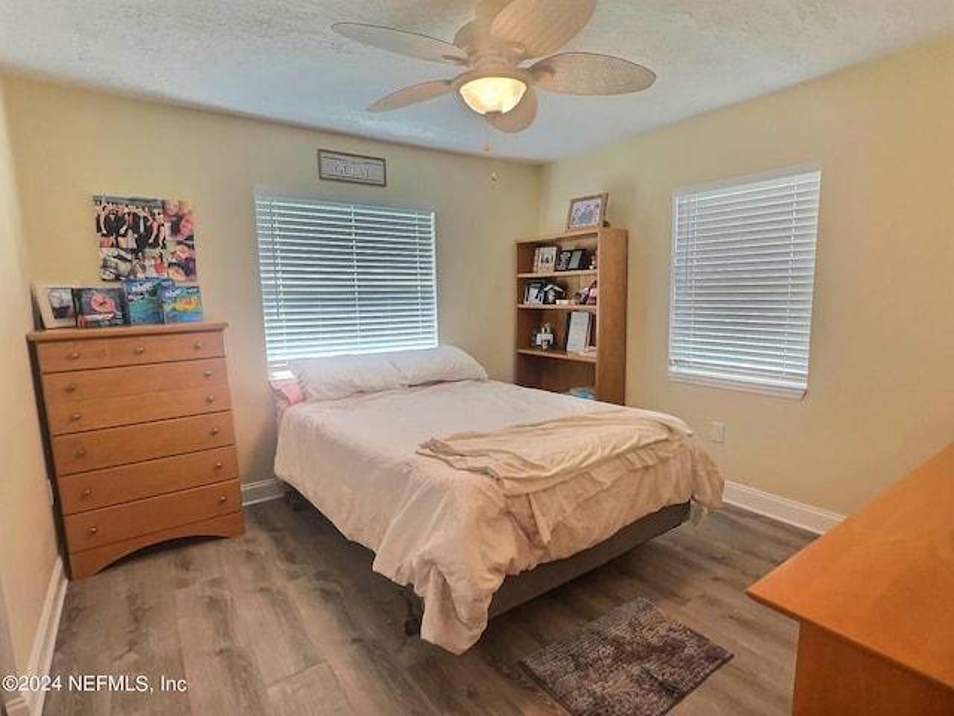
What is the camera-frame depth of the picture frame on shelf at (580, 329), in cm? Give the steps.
Edge pixels: (580, 310), (577, 353)
Physical span across the line of sight ≈ 32.1 cm
Span in pixels = sqrt((580 - 577)^2 + (353 - 310)^2) = 43 px
Focal length ≈ 510 px
Depth = focal length * physical span / span in pixels = 510 * 32.1 / 43 = 380.7 cm
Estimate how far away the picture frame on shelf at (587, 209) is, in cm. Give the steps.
Edge pixels: (568, 211), (606, 211)
Physical span across the line of sight ≈ 27.4 cm
Span in pixels = 606 - 568 = 38 px
Depth = focal length * physical span / span in pixels = 510 * 27.4 / 38 = 367.7 cm
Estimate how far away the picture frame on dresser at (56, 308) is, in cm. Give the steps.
Edge pixels: (54, 283), (54, 328)
Physical span across the line of sight ≈ 21.4 cm
Span in pixels = 328 - 283 = 45 px
Depth = focal length * physical span / span in pixels = 510 * 21.4 / 45 = 242.5 cm
